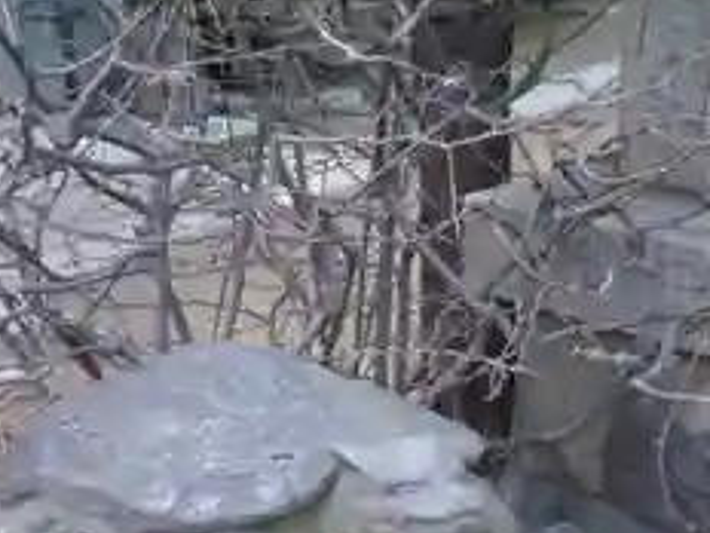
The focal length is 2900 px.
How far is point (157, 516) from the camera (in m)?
2.304
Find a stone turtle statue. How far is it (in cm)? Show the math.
Location: (261, 479)
Edge pixels: (16, 448), (506, 510)
Size in pixels = √((506 − 16)² + (510 − 448)²) = 494 px
Real size ≈ 40.0 cm
Depth = focal length × real size ÷ size in pixels = 2900 × 40.0 ÷ 494 = 234.8 cm
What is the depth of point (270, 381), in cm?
245.7
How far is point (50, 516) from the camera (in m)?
2.369
